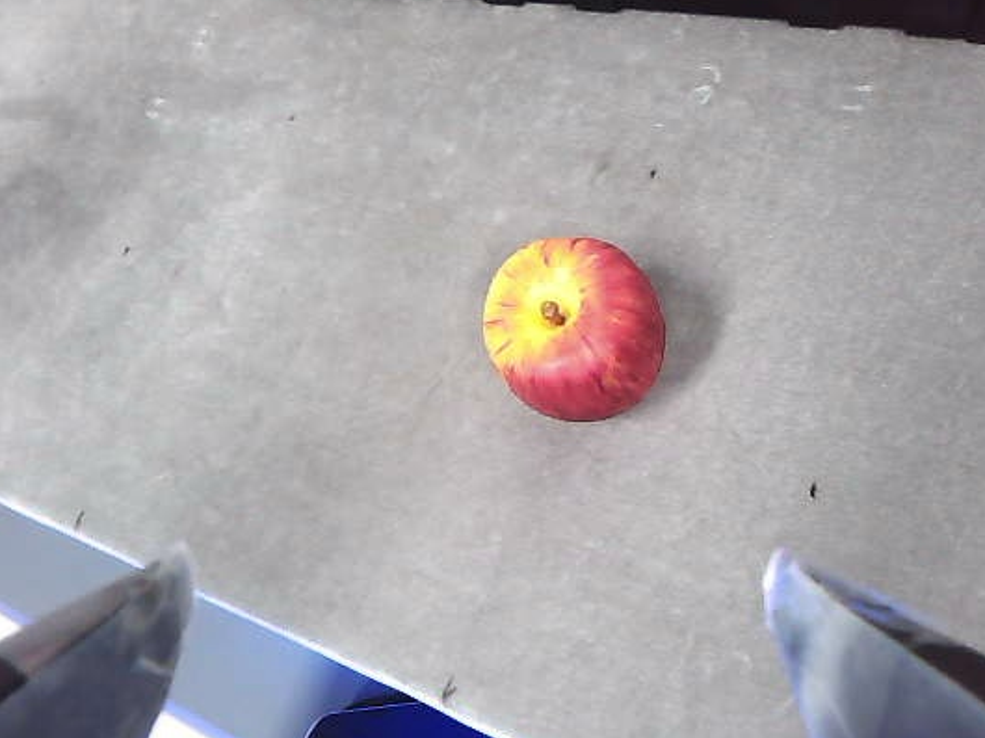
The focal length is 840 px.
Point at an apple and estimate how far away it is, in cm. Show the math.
Position in the image: (573, 329)
Edges: (574, 238), (574, 421)
Span in the image = 421 - 238 = 183 px
Actual span ~ 6.9 cm
Distance = focal length * actual span / span in the image = 840 * 6.9 / 183 = 31.7 cm
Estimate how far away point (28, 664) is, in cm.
9.2
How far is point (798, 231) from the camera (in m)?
0.360
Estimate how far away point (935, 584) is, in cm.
29.8
